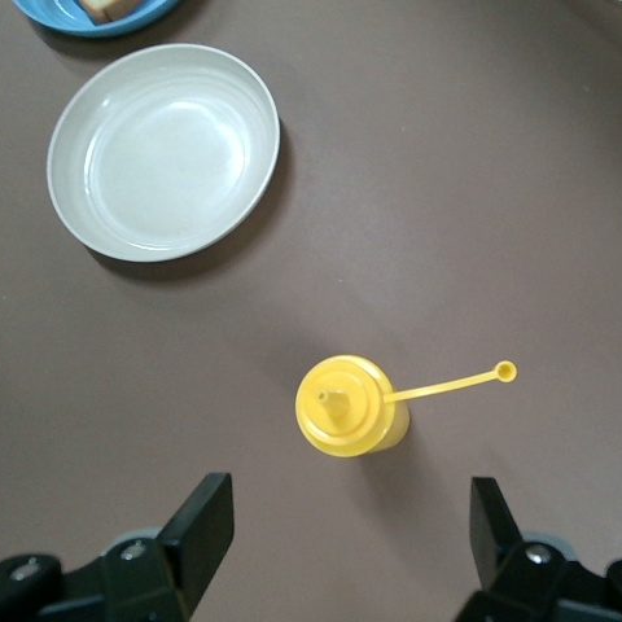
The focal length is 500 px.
Relative to the gripper, the plate at (165, 148) is on the left.
In my own camera frame, to point at the plate at (165, 148) I have to go up.
The forward offset of the yellow bottle from the gripper's fingertips along the gripper's pointing direction is 6 centimetres.
Lining the jaws up with the yellow bottle requires a translation of 0 centimetres left and 1 centimetre up.
The axial distance from the jaws to the plate at (165, 148) is 29 centimetres.
